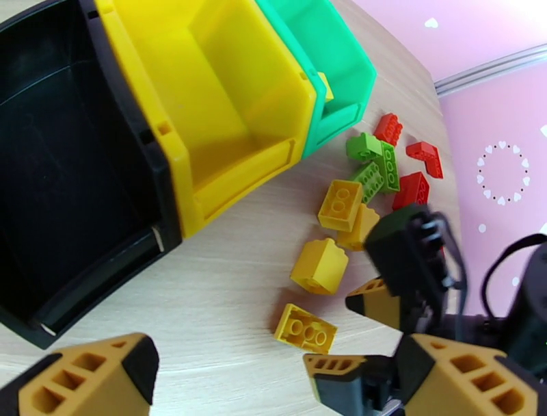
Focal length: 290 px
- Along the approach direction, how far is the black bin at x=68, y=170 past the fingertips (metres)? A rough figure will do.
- 0.09 metres or so.
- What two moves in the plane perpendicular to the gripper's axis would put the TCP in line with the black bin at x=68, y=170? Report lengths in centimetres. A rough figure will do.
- Go 14 centimetres to the left and 4 centimetres up.
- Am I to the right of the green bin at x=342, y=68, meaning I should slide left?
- No.
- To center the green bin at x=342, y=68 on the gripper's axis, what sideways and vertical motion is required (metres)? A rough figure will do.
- In the tool frame, pointing the fingers straight at the green bin at x=342, y=68 calls for a shift of 0.07 metres to the right and 0.10 metres up.
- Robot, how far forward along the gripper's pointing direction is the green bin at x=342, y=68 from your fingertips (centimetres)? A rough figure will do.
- Close to 26 centimetres.
